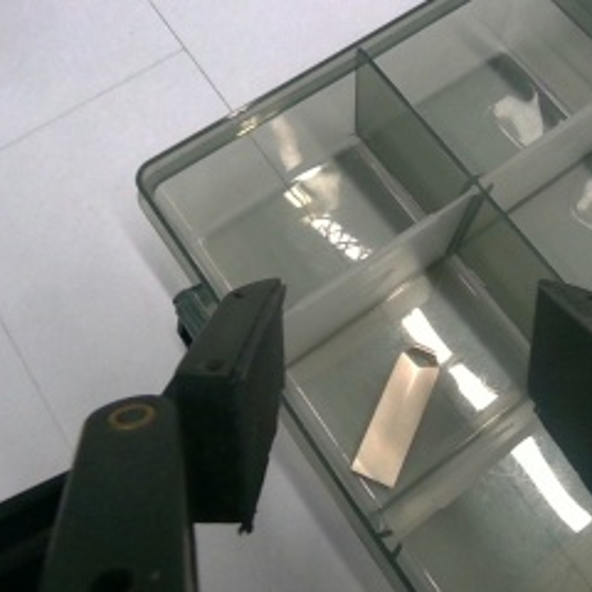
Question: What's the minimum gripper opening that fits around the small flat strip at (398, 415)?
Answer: 0.5 inches.

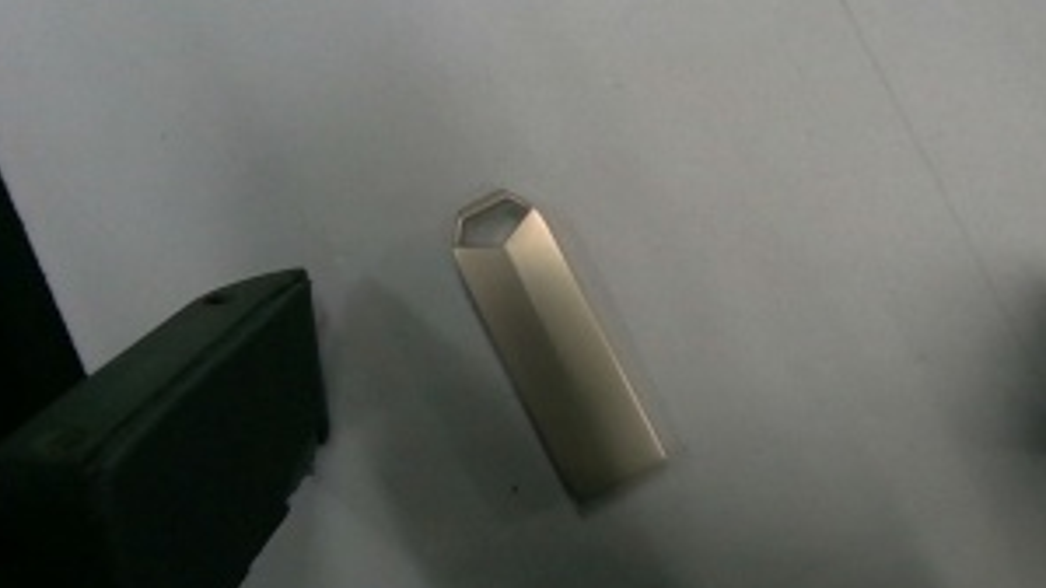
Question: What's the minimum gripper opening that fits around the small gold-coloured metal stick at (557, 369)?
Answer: 0.5 inches.

